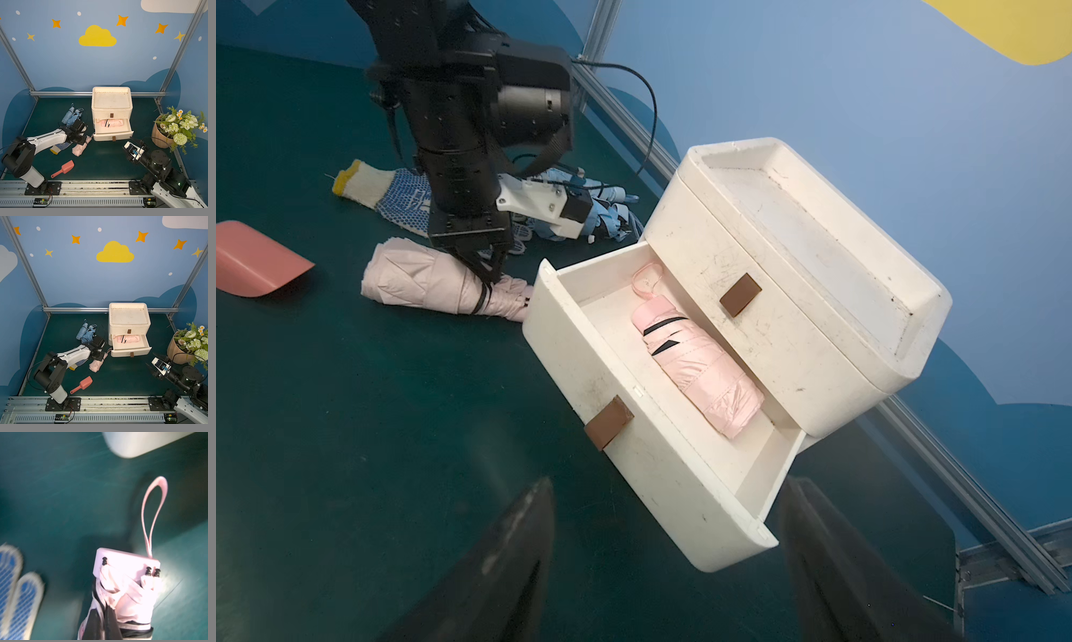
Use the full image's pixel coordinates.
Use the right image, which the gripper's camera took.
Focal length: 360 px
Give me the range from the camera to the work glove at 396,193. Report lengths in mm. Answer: About 482 millimetres.
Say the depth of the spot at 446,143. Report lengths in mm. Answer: About 285 millimetres.
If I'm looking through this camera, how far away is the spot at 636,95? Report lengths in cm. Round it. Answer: About 80 centimetres.
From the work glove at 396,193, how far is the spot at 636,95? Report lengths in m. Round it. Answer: About 0.55 metres.
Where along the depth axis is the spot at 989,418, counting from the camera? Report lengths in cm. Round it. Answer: About 52 centimetres.
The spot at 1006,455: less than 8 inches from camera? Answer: Nope.
